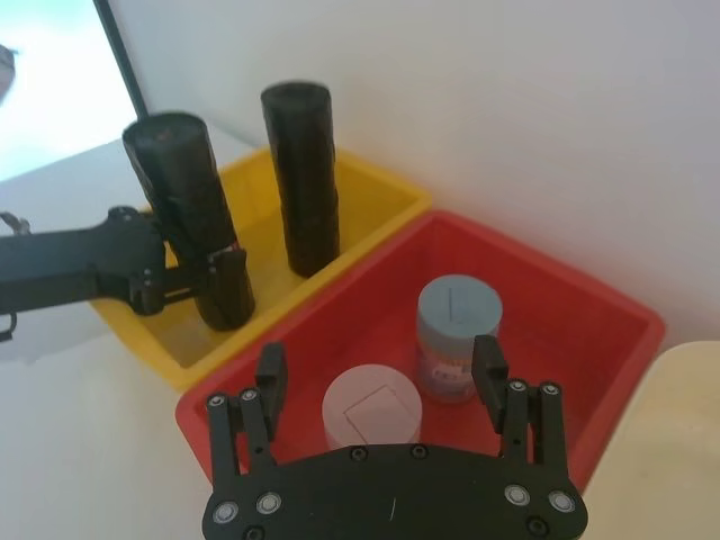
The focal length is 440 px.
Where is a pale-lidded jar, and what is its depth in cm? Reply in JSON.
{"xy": [372, 415], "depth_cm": 20.9}
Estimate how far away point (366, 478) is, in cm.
10.9
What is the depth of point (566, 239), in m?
0.321
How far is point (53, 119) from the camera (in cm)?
76.6
